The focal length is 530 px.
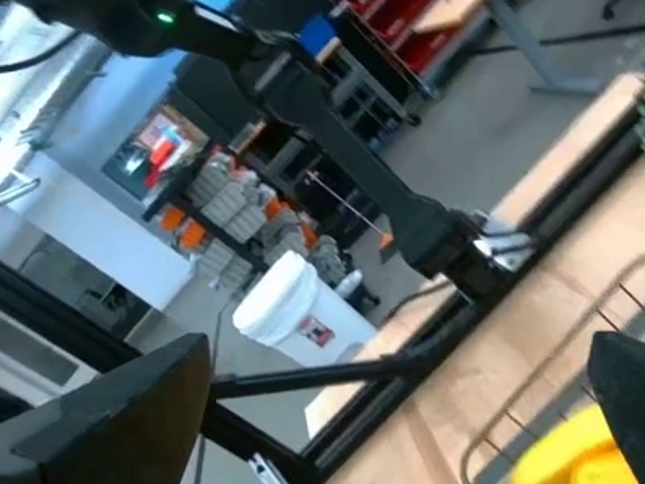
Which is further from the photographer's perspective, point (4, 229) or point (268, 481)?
point (4, 229)

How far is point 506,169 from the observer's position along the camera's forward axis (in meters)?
2.679

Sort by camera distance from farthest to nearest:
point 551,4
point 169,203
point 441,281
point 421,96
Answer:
1. point 421,96
2. point 551,4
3. point 169,203
4. point 441,281

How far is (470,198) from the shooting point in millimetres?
2786

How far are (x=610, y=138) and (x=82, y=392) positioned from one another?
2.456 ft

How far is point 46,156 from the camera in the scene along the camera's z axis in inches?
195.98

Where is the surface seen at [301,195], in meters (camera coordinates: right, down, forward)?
(-0.147, -0.332, 3.845)

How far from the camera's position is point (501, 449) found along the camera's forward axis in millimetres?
515

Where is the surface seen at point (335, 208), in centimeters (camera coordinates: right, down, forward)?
(9.9, -23.6, 379.9)

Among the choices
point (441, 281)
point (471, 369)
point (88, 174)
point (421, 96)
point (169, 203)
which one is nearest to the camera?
point (471, 369)

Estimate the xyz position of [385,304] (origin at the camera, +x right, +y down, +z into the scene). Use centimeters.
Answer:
(33.8, 33.2, 276.1)

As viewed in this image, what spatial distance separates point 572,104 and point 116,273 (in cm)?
440.3

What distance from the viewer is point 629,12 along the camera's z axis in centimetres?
275.2

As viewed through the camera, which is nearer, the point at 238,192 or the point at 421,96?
the point at 238,192

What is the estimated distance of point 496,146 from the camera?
2.946 meters

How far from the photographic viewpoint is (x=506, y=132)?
2.962 metres

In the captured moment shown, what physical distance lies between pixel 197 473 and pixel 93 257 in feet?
9.353

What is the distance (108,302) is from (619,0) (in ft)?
16.305

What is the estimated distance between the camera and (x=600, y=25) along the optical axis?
114.87 inches

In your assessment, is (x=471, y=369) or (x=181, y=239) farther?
(x=181, y=239)

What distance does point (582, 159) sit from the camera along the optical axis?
2.279 feet

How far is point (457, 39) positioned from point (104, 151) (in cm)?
326.8

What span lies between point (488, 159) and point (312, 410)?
2.400m
